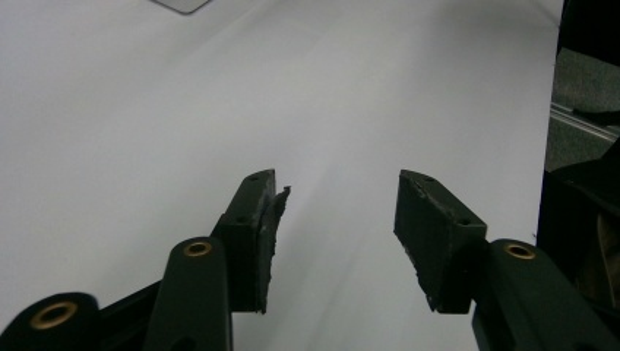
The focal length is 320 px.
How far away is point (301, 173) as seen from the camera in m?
0.214

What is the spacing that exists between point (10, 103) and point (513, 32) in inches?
17.62

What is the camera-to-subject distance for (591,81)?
4.577 ft

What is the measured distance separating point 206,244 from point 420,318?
0.146 meters

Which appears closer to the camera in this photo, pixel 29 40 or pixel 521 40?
pixel 29 40

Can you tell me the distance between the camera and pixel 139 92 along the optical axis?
23.8cm

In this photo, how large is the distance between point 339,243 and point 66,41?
275mm

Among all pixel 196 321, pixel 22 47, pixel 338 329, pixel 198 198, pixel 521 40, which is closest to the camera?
pixel 196 321

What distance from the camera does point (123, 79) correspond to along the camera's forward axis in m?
0.243

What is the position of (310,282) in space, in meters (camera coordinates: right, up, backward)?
(0.000, -0.060, -0.177)

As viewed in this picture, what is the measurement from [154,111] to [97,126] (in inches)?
1.50

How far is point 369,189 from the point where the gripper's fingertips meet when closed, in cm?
10.3

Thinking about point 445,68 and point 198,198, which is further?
point 445,68

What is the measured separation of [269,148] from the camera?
223 mm

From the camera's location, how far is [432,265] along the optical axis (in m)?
0.080

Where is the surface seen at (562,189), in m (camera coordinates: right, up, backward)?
(0.281, -0.015, -0.351)

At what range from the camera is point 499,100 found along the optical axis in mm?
273

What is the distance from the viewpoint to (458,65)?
0.291 m

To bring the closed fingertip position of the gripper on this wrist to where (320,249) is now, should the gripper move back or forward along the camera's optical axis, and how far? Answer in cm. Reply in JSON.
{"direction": "forward", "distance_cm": 7.4}

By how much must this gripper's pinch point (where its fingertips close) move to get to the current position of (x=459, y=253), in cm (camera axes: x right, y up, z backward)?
(2.5, -1.0, 4.1)

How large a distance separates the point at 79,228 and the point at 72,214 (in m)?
0.011

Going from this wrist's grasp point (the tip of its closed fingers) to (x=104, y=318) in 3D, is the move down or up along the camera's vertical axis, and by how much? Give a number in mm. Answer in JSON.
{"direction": "down", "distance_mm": 19}

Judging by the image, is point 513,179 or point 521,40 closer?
point 513,179

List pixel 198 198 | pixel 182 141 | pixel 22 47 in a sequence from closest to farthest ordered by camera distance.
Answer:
pixel 198 198 → pixel 182 141 → pixel 22 47

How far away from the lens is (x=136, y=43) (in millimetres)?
266

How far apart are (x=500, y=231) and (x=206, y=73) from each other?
244 mm

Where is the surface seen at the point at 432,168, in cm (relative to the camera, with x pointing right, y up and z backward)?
(8.7, 0.5, -22.7)
